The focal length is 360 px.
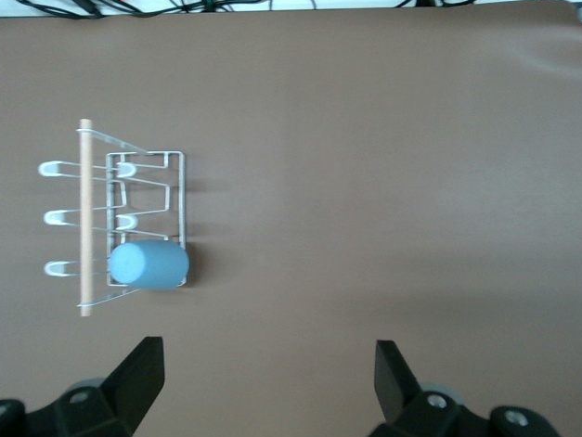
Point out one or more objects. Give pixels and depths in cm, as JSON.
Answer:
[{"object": "cup", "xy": [148, 264], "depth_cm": 46.7}, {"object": "rack", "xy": [182, 197], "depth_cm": 61.7}]

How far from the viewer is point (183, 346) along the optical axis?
0.61 metres

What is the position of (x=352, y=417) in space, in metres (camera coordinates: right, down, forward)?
(0.102, 0.334, 0.592)

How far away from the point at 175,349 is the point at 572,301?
661mm

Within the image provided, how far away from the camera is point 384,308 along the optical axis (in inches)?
23.31

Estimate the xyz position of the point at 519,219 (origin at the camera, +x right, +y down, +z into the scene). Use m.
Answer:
(0.372, 0.002, 0.580)

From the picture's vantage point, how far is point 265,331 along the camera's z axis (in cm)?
60.4

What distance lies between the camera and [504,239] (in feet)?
1.91

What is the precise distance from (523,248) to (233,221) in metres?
0.48

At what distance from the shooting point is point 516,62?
0.58m

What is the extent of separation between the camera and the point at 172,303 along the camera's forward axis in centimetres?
61.6

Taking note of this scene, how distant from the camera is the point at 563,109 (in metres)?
0.58

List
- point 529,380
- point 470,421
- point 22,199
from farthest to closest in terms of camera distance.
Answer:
point 22,199
point 529,380
point 470,421

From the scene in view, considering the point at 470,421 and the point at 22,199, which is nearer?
the point at 470,421

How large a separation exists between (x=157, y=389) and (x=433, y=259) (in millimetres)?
531

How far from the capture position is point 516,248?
22.83 inches

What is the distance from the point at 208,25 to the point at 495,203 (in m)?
0.57
